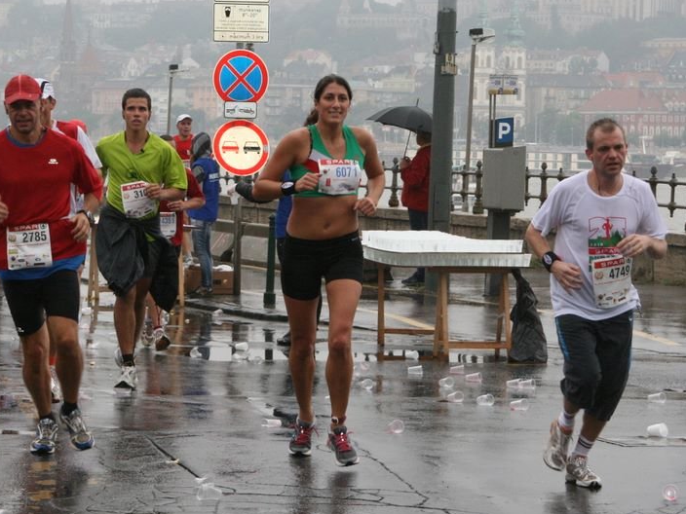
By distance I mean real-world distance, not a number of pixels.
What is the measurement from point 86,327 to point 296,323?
22.1 feet

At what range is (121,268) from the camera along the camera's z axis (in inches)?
442

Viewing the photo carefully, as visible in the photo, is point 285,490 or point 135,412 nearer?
point 285,490

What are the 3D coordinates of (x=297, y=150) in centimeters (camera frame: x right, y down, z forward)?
(-22, -52, 894)

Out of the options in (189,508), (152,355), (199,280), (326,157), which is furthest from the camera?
(199,280)

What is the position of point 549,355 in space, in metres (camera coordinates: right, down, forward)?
(1.57, 0.75, 13.98)

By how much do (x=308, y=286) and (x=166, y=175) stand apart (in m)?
2.72

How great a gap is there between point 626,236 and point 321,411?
9.43 ft

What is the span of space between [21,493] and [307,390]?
1.84 meters

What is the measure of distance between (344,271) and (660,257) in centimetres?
153

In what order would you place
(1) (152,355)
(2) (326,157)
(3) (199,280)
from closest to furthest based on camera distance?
(2) (326,157), (1) (152,355), (3) (199,280)

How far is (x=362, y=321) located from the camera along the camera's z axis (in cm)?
1605

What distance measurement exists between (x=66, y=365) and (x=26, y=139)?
109 cm

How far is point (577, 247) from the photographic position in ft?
26.6

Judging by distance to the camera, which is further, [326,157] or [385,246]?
[385,246]

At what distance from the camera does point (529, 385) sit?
1174 cm

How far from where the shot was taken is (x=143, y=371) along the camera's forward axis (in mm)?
12149

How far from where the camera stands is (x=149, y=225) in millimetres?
11487

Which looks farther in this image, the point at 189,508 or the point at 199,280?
the point at 199,280

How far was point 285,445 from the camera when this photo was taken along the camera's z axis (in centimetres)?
908

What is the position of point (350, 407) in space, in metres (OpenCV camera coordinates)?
(0.04, 0.87, 10.57)

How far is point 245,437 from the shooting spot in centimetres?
928

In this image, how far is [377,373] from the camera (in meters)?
12.4
